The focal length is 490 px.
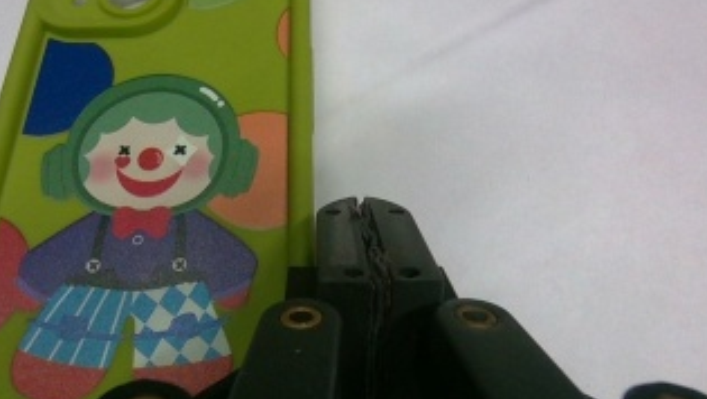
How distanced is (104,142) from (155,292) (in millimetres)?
40

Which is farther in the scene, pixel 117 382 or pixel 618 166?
pixel 618 166

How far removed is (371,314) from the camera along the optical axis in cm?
7.4

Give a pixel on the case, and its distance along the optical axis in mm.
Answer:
(131, 211), 103 mm

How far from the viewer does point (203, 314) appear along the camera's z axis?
9.4 cm

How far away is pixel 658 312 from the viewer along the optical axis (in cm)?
11.4

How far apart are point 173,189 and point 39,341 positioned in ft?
0.134

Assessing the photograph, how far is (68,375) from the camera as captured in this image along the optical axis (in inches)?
3.43

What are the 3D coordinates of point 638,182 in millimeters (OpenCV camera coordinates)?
(71, -4, 128)

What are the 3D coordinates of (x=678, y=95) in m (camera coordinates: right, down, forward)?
(0.088, -0.028, 0.141)

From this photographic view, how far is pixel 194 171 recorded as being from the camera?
0.355 feet

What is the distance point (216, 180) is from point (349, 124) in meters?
0.040

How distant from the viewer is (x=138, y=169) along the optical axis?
107 mm

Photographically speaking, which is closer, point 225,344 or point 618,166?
point 225,344

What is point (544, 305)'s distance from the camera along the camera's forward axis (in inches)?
4.41

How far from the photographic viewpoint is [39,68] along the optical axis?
0.119 metres

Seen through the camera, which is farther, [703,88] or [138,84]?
[703,88]

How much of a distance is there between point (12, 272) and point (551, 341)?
116 mm
